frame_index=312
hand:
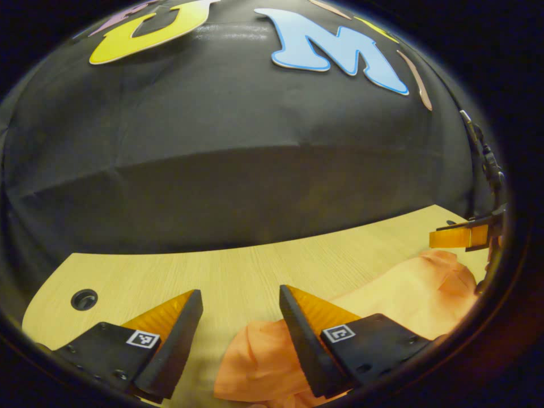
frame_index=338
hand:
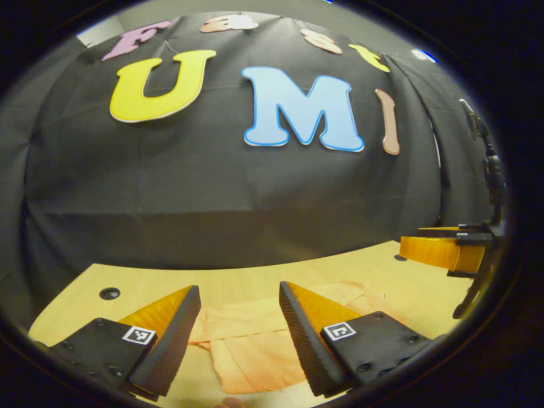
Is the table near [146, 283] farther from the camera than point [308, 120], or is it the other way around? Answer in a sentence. Of the table near [146, 283] and point [308, 120], the camera is farther from point [308, 120].
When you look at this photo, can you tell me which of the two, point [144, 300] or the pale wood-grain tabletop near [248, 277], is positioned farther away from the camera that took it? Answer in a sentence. Comparing how far point [144, 300] and the pale wood-grain tabletop near [248, 277] are from the camera, the farther is the pale wood-grain tabletop near [248, 277].
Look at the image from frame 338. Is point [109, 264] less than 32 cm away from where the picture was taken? no
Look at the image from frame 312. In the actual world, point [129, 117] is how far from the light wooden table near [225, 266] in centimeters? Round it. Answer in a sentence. A string stretched from point [129, 117] to the light wooden table near [225, 266] would measure 35 cm.
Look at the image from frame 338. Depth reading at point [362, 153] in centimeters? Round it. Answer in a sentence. Along the camera's viewing axis, point [362, 153] is 59 cm out.
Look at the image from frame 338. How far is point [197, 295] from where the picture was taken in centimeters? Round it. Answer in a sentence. Along the camera's viewing axis, point [197, 295] is 12 cm out.
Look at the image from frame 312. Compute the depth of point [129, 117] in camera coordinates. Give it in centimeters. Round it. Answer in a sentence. Point [129, 117] lies at roughly 21 cm from the camera.
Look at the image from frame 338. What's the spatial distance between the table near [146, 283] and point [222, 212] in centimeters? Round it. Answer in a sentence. The vector from the table near [146, 283] to point [222, 212] has a length of 32 cm.
